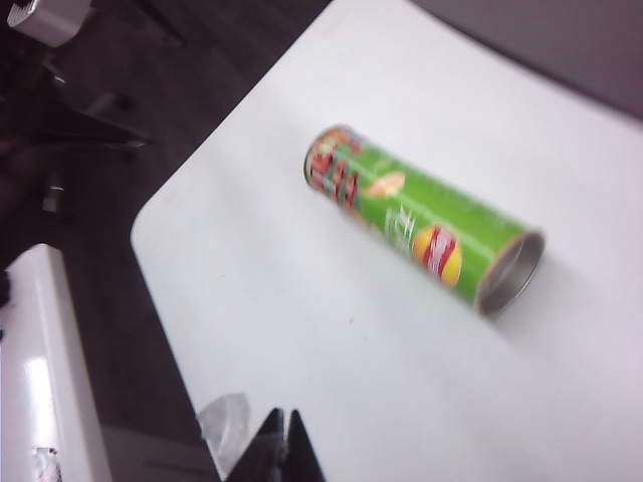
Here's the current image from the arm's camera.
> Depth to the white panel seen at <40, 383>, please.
approx. 47.4 centimetres
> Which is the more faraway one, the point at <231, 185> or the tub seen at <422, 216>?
the point at <231, 185>
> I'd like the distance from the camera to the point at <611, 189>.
approx. 33.3 centimetres
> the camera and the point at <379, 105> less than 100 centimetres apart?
yes
